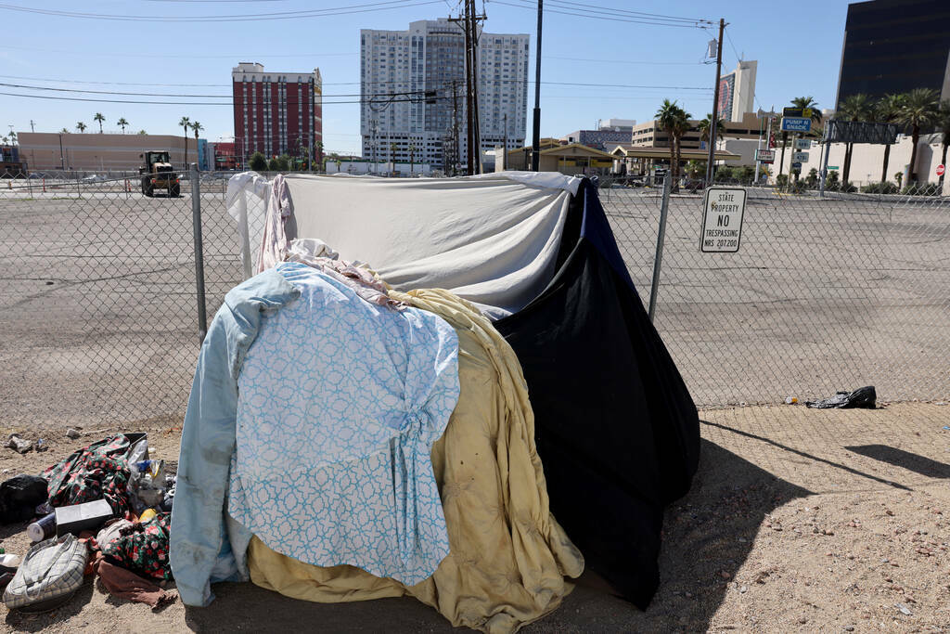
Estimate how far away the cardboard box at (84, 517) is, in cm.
341.0
